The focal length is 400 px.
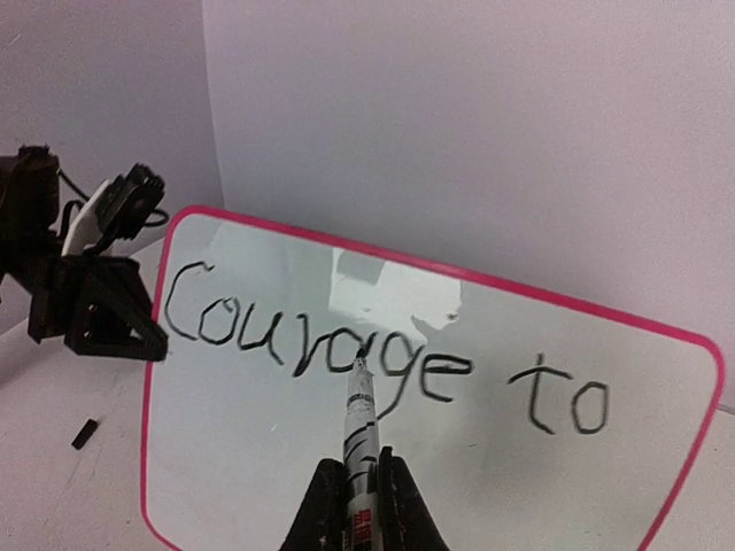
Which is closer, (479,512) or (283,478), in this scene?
(479,512)

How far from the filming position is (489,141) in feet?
1.527

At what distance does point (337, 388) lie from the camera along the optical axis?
213mm

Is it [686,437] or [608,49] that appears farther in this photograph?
[608,49]

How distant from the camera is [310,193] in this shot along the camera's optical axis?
2.312 ft

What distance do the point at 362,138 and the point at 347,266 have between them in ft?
1.381

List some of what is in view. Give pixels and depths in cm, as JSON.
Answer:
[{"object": "black-and-white marker", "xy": [360, 443], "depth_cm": 9.5}]

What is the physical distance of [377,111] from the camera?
54.1cm

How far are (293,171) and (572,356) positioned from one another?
619 millimetres

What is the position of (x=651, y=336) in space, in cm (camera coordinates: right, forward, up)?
(14.6, 15.9, -3.0)

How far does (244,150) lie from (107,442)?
0.602m

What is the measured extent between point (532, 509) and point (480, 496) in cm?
3.1

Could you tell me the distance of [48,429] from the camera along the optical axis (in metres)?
0.364

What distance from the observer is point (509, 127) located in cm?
44.1

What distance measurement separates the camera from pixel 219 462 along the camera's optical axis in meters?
0.236

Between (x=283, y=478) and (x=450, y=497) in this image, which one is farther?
(x=283, y=478)

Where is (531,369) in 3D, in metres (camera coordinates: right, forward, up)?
(0.086, 0.181, -0.046)

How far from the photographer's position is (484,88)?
0.435 metres
